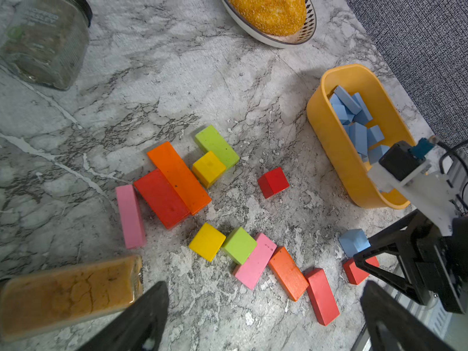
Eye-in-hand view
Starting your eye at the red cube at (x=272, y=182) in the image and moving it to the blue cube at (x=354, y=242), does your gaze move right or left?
Right.
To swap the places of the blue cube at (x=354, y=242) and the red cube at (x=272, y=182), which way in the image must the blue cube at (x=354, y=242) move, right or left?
Left.
